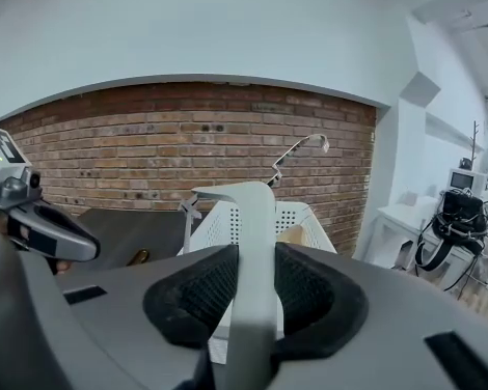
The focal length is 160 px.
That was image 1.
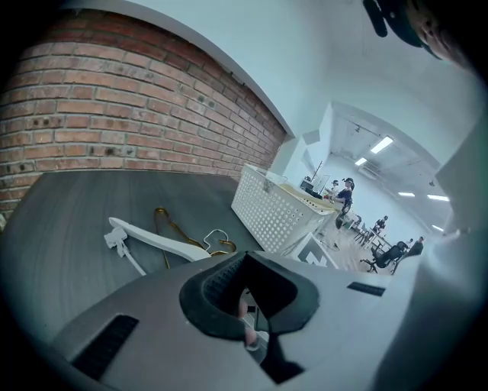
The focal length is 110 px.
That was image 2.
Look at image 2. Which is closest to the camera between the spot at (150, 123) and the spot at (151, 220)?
The spot at (151, 220) is nearer.

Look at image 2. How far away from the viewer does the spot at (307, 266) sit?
Estimated at 64 mm.

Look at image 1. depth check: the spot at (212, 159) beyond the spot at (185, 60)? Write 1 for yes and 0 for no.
1

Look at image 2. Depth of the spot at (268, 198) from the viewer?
It's roughly 366 mm from the lens.

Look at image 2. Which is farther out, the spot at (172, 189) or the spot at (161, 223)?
Looks like the spot at (172, 189).

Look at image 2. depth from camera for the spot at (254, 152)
Its depth is about 1090 mm.

